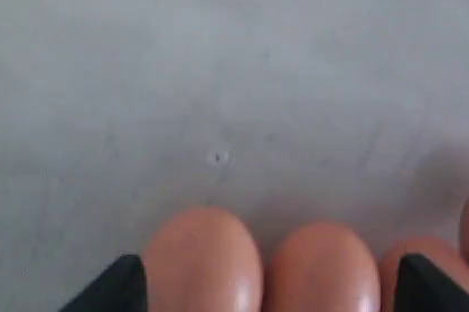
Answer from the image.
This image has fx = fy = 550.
Side of the matte brown egg seen at (435,249) with respect to the end effector: left or right?
=> right
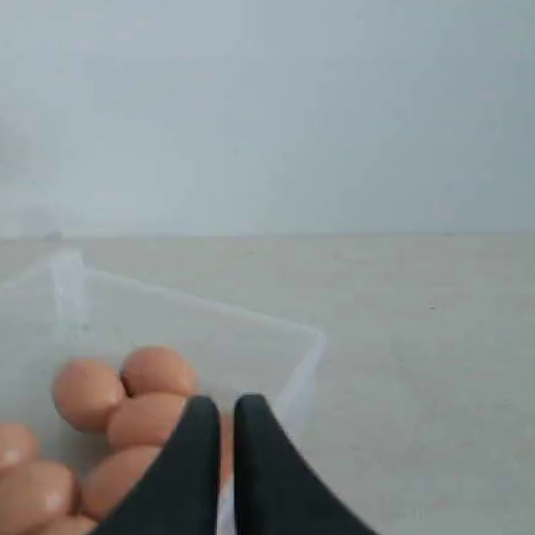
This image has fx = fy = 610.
Side of the matte brown egg seen at (152,368) with respect to the end effector: left or right?
=> left
